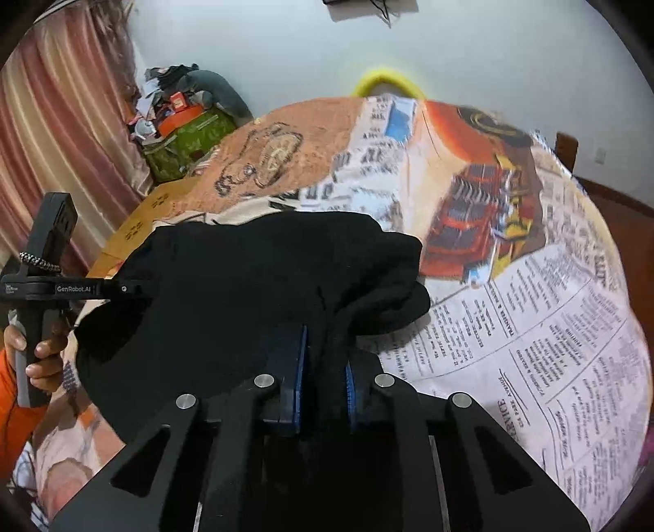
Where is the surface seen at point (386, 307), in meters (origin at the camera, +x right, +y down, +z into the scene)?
(0.037, 0.018, 0.136)

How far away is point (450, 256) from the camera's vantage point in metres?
0.161

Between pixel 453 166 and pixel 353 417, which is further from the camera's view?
pixel 453 166

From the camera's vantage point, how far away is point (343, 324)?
0.415ft

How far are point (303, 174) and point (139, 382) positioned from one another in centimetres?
35.0

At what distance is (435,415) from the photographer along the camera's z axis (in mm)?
62

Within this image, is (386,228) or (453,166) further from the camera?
(453,166)

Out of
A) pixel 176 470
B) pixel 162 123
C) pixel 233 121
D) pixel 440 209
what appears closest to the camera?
pixel 176 470

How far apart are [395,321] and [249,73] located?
5.267 ft

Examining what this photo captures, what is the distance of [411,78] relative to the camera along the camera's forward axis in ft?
2.854

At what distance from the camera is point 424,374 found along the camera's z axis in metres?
0.122

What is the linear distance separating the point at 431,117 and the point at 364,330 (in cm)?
44.7

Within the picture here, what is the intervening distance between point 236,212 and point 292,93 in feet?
4.074

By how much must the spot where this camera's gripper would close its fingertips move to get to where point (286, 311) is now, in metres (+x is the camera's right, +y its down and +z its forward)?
(-0.020, -0.014, 0.022)

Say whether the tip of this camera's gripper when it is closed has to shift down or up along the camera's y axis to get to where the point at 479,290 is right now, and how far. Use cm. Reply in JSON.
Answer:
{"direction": "up", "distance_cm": 2.6}

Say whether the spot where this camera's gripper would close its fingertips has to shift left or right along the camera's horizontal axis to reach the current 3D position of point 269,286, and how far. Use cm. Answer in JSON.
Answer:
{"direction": "left", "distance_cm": 3.4}

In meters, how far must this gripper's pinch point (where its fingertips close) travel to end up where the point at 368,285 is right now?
0.044

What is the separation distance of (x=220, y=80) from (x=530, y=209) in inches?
63.48

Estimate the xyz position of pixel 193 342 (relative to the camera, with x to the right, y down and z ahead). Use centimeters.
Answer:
(-9.0, 4.9, 16.1)

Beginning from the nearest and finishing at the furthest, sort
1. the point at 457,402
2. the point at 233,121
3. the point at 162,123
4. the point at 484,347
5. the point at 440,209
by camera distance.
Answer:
the point at 457,402 < the point at 484,347 < the point at 440,209 < the point at 162,123 < the point at 233,121

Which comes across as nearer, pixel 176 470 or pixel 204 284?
pixel 176 470

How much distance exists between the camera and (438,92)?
0.871 metres

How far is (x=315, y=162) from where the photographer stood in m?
0.383

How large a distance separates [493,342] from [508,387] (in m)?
0.030

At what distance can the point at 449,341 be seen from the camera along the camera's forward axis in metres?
0.129

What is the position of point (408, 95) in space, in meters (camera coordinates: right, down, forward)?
(0.438, -0.867, 0.950)

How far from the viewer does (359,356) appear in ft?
0.299
